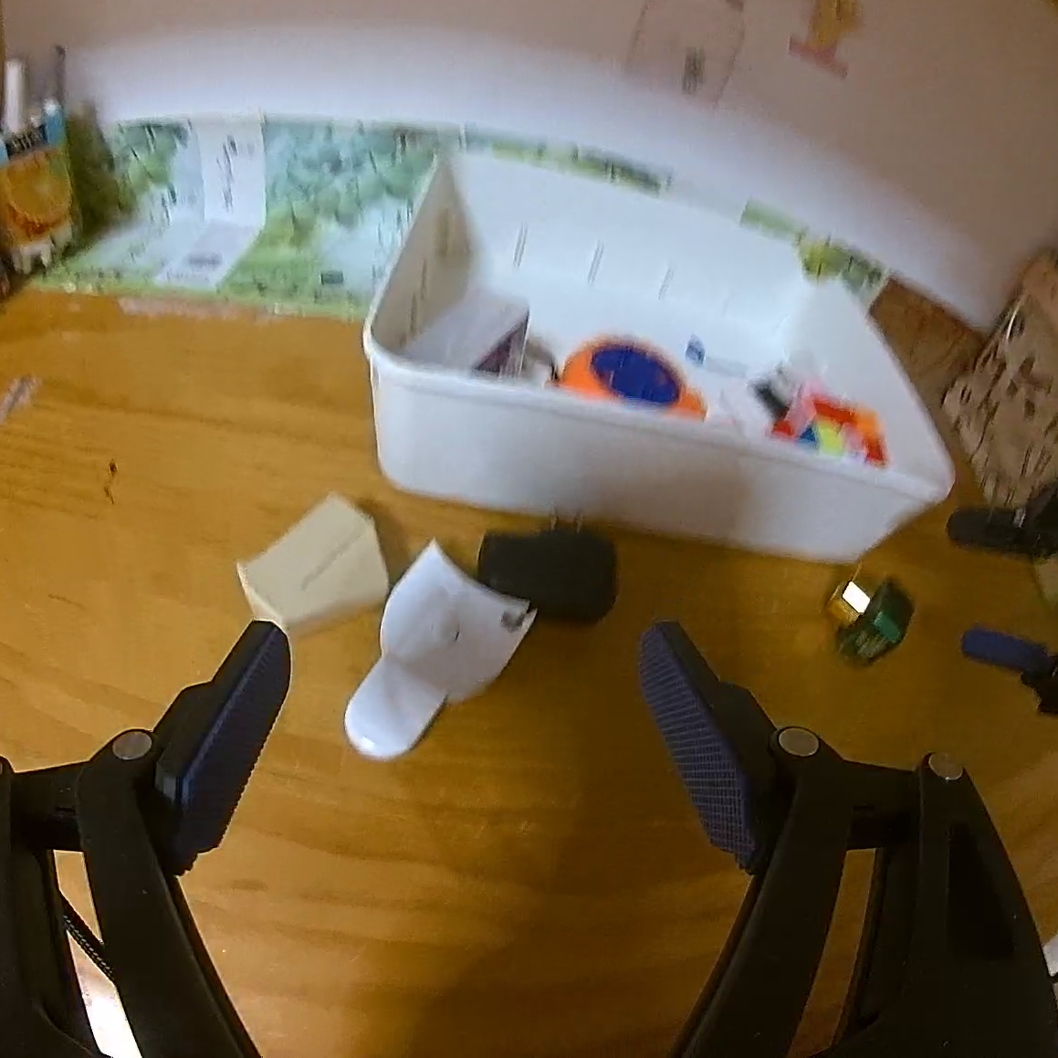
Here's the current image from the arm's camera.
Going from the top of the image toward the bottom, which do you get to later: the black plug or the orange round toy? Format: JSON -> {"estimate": "the black plug"}
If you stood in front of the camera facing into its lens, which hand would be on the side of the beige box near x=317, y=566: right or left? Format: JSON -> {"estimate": "right"}
